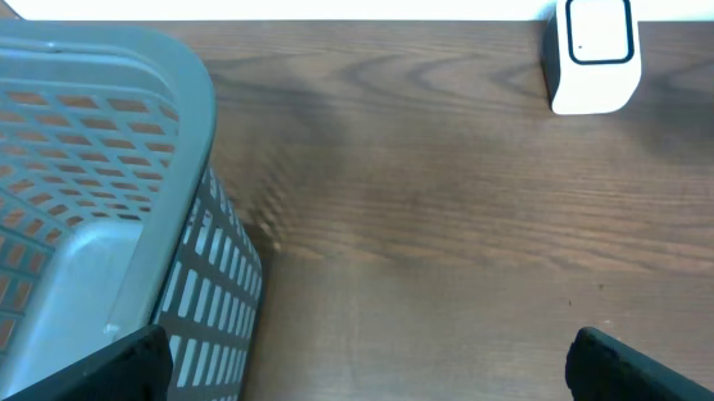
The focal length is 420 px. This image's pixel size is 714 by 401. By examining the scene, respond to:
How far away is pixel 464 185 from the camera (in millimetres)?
481

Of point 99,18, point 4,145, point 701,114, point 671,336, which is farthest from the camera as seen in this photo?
point 99,18

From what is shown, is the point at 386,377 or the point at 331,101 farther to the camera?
the point at 331,101

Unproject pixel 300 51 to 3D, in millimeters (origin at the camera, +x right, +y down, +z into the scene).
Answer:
(-78, -207, 582)

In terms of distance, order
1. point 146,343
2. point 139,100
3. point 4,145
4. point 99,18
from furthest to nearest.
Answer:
point 99,18
point 4,145
point 139,100
point 146,343

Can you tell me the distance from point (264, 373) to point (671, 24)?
0.68 meters

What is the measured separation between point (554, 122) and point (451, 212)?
0.18m

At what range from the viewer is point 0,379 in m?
0.41

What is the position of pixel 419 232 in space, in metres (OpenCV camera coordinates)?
(0.070, 0.036, 0.462)

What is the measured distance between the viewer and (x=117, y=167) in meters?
0.34

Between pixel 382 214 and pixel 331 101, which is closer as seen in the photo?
pixel 382 214

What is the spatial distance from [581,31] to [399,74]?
218mm

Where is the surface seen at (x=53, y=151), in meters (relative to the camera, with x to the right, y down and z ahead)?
(-0.251, -0.040, 0.346)

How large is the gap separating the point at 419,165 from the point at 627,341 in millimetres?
280

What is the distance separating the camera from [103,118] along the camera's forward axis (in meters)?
0.28

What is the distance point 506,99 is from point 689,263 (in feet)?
0.89

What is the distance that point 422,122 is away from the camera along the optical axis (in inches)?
20.51

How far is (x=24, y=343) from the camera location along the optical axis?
16.60 inches

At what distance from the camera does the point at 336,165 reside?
505mm

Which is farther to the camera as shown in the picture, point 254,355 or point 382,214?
point 382,214

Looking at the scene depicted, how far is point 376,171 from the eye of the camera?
49.8 centimetres

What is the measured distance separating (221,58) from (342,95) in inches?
7.42

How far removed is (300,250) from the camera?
465 millimetres
